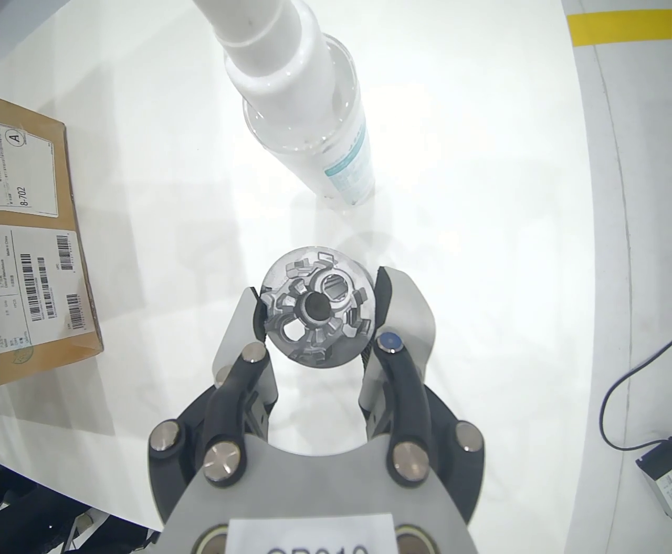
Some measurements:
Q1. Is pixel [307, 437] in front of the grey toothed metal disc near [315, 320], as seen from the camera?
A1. no

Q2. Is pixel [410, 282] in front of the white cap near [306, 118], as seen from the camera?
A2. no

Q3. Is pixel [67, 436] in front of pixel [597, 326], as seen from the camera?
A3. no

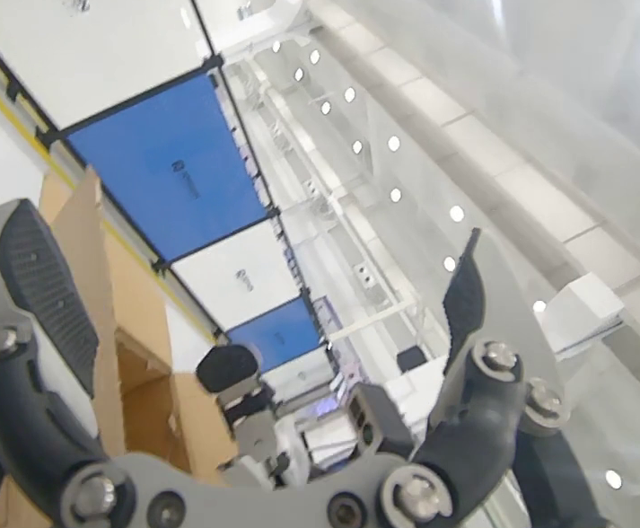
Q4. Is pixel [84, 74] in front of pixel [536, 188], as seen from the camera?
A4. yes

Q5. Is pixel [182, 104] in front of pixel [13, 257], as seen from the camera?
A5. no

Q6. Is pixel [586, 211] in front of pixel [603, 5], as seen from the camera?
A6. no

